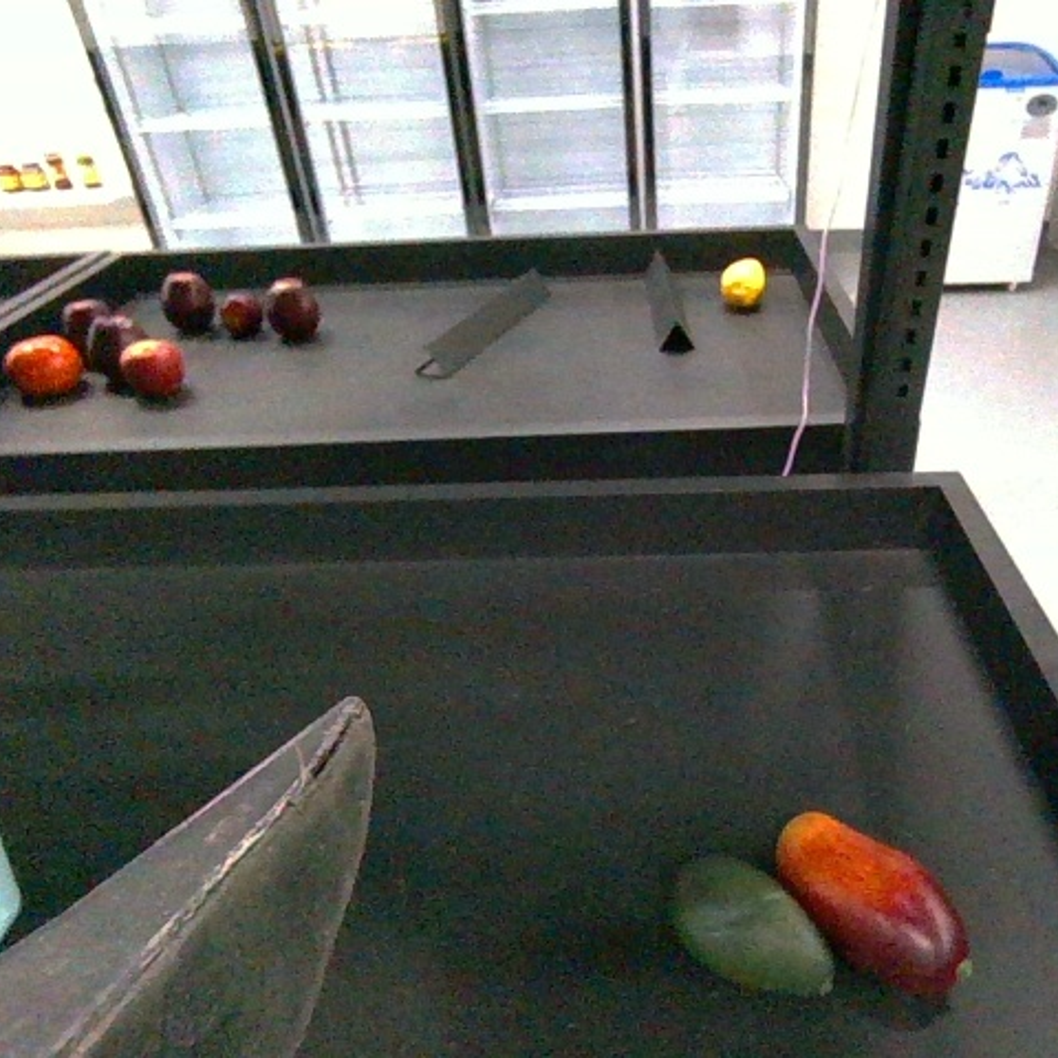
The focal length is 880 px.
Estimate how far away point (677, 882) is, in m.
0.51
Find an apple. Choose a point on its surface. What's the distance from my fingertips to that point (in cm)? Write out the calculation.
Where the fingertips would meet: pixel (730, 736), depth ≈ 10.0 cm
Apple: pixel (155, 364), depth ≈ 113.9 cm
Forward = object depth - fingertip depth = 113.9 - 10.0 = 103.9 cm
Right of the fingertips ≈ -67.0 cm
Down from the fingertips ≈ -25.1 cm
Straight-line distance = √(forward² + right² + down²) = √(103.9² + (-67.0)² + (-25.1)²) = 126.2 cm
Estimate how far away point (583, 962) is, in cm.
49.2
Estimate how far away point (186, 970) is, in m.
0.07
